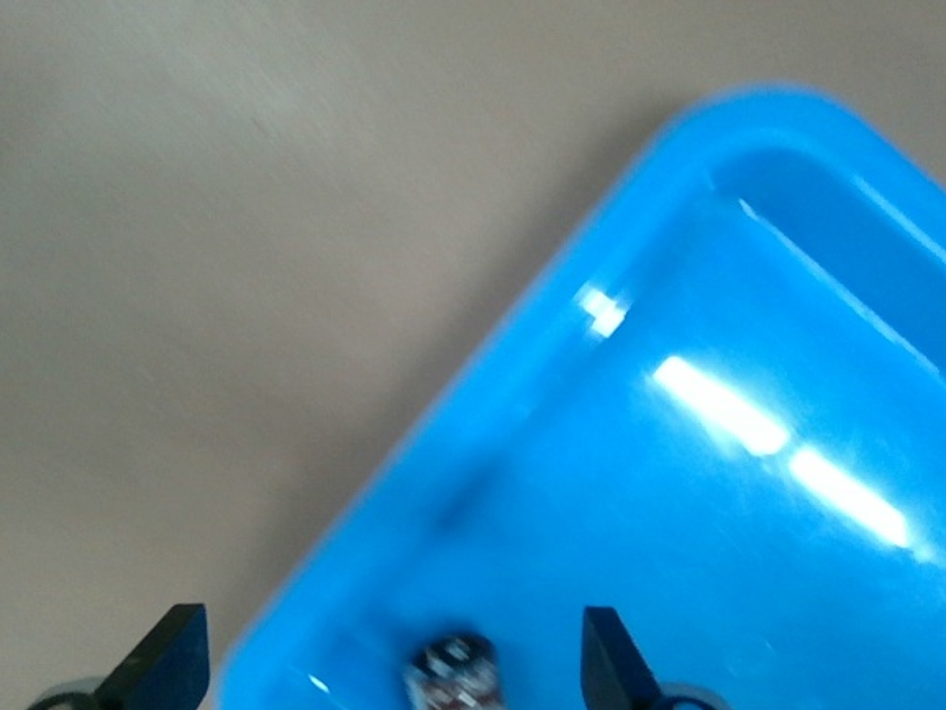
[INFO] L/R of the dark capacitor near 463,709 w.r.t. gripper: right
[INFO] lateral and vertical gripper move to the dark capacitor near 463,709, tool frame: 0.02 meters right / 0.04 meters down
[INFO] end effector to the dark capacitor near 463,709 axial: 0.03 meters
